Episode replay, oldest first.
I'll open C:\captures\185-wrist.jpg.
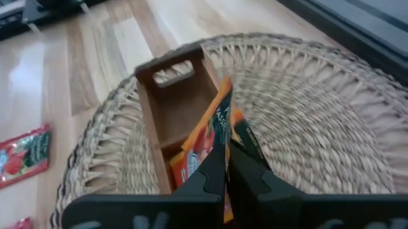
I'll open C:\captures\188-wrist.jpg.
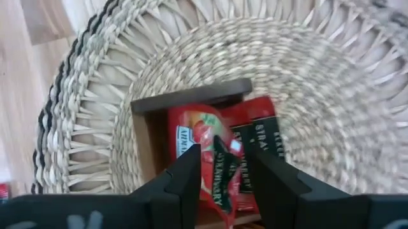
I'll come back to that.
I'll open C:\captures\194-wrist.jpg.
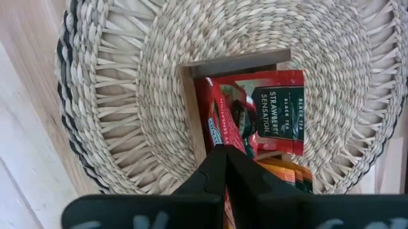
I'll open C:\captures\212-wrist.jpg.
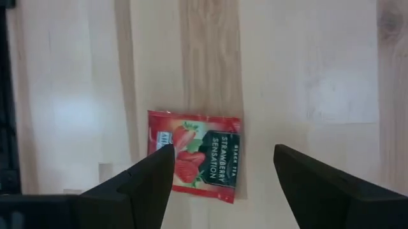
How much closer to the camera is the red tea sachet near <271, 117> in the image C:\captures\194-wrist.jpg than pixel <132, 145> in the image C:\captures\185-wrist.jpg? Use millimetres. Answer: 78mm
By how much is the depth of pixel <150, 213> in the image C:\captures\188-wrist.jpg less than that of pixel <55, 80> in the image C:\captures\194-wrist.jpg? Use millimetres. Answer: 140mm
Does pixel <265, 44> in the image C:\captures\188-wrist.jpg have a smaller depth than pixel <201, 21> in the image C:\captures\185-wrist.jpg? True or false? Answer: true
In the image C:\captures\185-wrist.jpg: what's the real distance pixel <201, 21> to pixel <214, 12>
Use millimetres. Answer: roughly 33mm
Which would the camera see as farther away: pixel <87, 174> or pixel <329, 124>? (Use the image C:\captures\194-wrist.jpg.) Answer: pixel <329, 124>
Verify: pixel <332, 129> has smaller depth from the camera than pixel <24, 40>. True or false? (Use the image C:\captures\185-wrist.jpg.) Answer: true
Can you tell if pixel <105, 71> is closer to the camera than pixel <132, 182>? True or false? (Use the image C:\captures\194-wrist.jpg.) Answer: true
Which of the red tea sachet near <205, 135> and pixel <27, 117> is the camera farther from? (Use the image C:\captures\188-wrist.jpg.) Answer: pixel <27, 117>
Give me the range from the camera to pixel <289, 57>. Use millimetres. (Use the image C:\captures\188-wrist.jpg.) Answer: roughly 183mm
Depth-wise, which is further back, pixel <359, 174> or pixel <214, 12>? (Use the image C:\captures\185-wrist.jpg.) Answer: pixel <214, 12>
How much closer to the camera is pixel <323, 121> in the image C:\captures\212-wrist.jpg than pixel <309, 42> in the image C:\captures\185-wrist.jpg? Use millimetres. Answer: 131mm
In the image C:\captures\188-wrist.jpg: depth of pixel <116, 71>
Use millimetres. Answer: roughly 181mm
